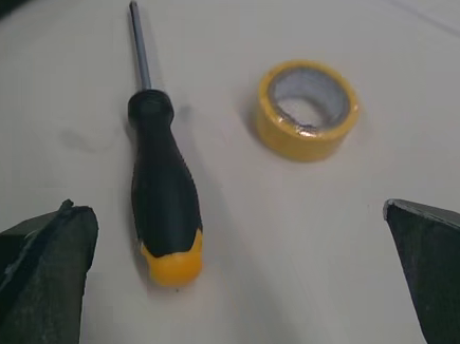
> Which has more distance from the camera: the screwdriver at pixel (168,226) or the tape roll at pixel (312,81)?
That's the tape roll.
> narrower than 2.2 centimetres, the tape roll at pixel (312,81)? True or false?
False.
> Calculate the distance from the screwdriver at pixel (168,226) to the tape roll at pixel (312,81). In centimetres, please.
Somewhere around 10.2 centimetres.
